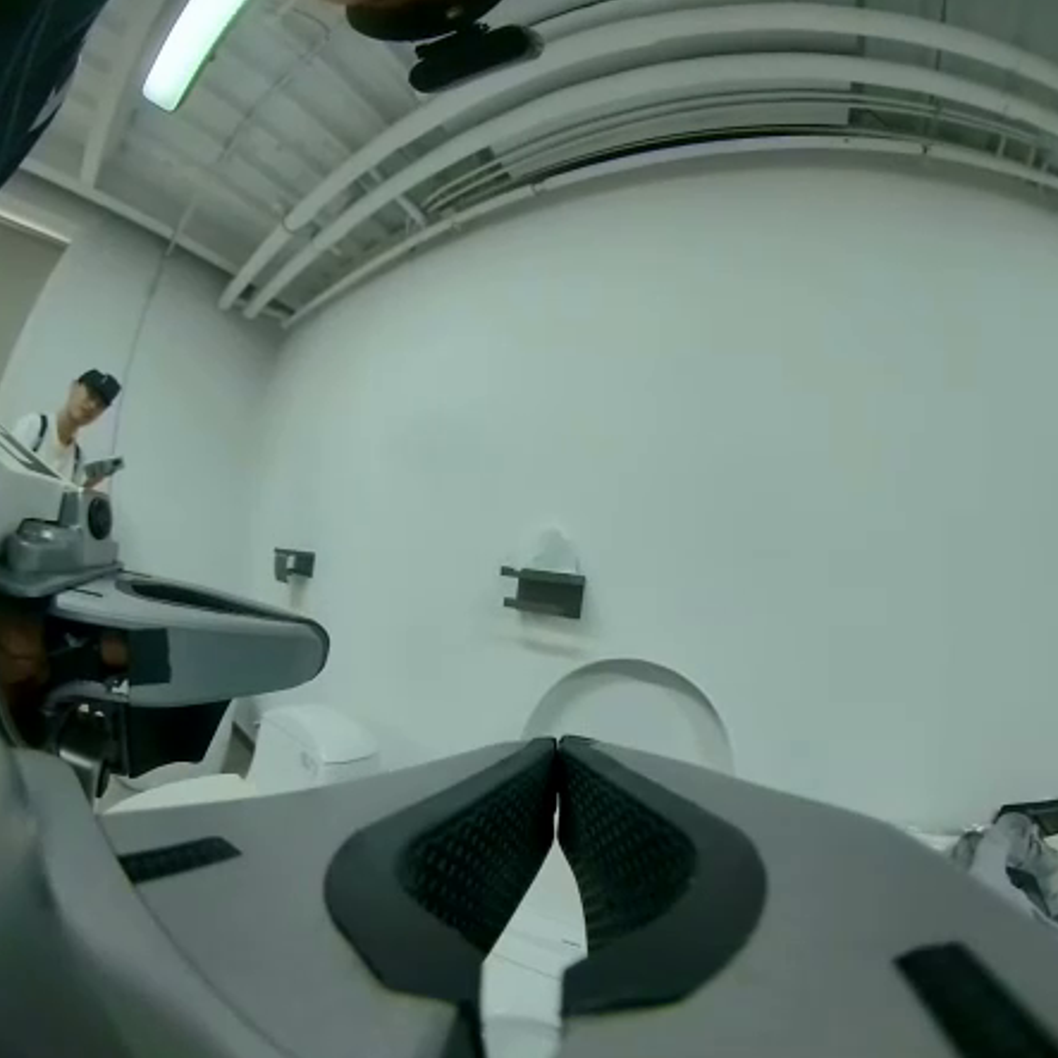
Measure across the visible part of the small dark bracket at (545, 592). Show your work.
Actual size ~ 15.3 cm
Edge pixels: (517, 589), (581, 597)
Size in the image = sqrt((581 - 517)**2 + (597 - 589)**2) = 64 px
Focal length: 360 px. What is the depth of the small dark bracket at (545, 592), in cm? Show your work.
Distance from the camera = focal length * actual size / size in the image = 360 * 15.3 / 64 = 86.1 cm
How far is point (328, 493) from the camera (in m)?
1.313
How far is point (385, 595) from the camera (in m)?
1.081
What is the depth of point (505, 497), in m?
0.940
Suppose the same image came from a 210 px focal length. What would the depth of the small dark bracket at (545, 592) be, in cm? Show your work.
Distance from the camera = focal length * actual size / size in the image = 210 * 15.3 / 64 = 50.2 cm
